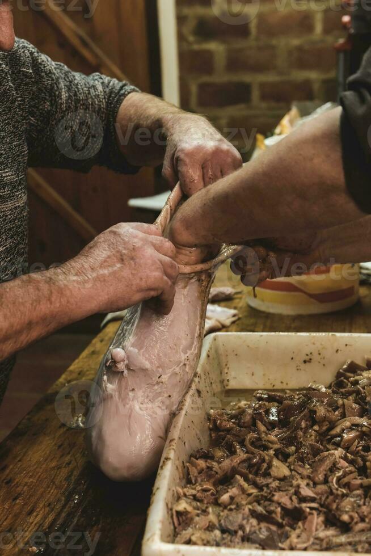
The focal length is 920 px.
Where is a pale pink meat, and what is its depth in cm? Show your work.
Pixel: (150, 374)
Endpoints: (109, 476), (179, 195)
Size in the image = sqrt((179 - 109)**2 + (476 - 195)**2) = 290 px
Physical size ~ 38.0 cm
Distance from the camera = focal length * physical size / size in the image = 920 * 38.0 / 290 = 120.6 cm
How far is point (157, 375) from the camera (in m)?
1.213
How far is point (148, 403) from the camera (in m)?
1.195
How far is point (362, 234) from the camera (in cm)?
130.7
